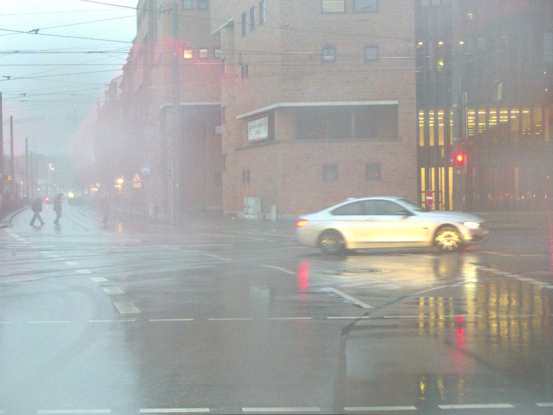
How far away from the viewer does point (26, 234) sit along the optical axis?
57489mm

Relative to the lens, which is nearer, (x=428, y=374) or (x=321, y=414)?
(x=321, y=414)

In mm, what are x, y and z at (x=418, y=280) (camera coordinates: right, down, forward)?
(3321, 1716, 27795)

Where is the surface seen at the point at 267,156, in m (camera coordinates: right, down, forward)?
(-0.57, -3.07, 72.59)

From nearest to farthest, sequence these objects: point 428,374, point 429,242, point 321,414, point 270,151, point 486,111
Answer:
1. point 321,414
2. point 428,374
3. point 429,242
4. point 486,111
5. point 270,151

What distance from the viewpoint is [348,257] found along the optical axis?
2836cm

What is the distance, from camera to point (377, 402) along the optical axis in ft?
28.2

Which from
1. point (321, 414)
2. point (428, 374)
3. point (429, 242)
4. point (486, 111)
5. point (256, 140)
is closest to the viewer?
point (321, 414)

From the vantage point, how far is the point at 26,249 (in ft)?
188

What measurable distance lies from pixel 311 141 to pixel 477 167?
38.2 ft

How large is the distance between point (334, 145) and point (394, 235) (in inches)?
1531

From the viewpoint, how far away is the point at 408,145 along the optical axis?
66.3 m

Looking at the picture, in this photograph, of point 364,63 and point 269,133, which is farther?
point 269,133

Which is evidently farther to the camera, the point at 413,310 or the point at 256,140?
the point at 256,140

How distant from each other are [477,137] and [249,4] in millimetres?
23708

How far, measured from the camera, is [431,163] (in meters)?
66.9

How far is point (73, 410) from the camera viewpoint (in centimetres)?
815

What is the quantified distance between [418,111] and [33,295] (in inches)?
931

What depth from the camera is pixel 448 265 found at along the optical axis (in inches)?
1087

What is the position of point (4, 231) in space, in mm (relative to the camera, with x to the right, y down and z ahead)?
(-13185, 1163, 57470)

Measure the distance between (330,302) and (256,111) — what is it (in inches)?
1870

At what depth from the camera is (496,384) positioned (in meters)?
9.29

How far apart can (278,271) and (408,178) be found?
3839 cm
